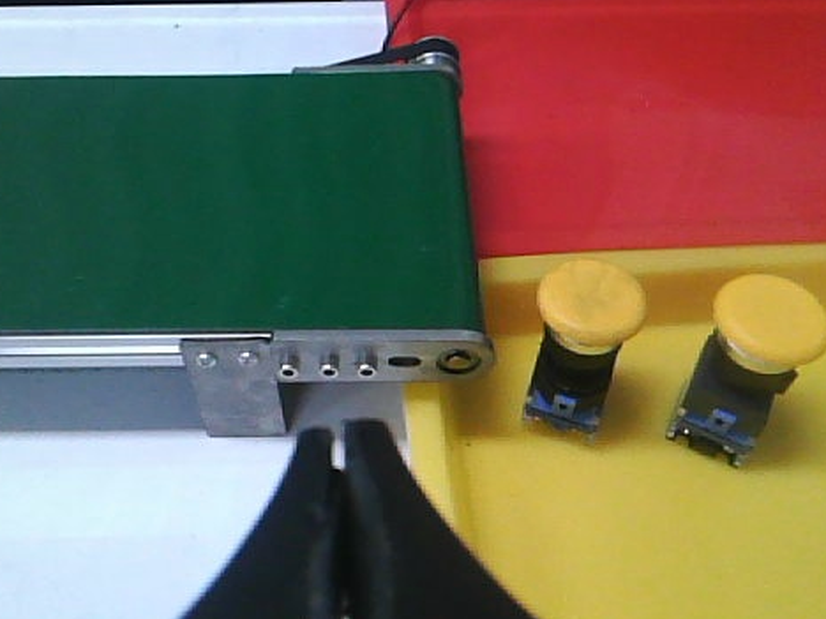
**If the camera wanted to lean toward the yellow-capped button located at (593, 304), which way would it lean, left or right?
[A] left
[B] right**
B

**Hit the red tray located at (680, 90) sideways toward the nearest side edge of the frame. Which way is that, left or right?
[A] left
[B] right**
B

